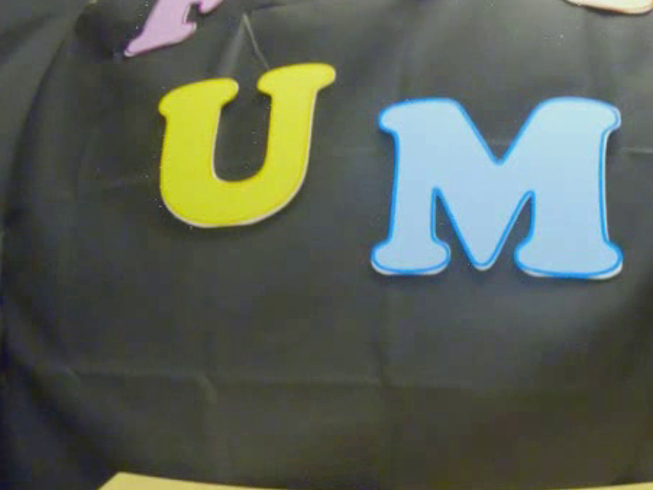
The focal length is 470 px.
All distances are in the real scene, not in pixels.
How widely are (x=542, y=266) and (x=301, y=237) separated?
365 millimetres

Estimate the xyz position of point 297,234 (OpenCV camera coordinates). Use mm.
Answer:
(-45, -20, 719)

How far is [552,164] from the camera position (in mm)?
633

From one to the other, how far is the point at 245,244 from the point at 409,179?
274mm

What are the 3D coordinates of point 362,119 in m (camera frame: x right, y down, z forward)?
(0.043, -0.222, 0.701)

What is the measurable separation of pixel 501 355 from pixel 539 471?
0.245m

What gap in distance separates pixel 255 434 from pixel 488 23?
864mm

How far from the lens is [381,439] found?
2.231 ft

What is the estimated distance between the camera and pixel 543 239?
0.631 meters

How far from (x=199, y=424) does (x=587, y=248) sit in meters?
0.728

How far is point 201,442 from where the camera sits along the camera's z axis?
2.463 ft

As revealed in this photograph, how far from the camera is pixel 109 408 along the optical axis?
792 millimetres

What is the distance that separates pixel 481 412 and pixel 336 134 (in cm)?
54.3

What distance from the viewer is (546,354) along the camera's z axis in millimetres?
623

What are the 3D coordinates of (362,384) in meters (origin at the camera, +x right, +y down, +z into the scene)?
(0.052, 0.245, 0.690)

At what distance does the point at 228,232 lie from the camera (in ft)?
2.449

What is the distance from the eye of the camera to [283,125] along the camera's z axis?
2.407 ft

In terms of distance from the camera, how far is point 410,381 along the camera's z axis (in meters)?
0.670
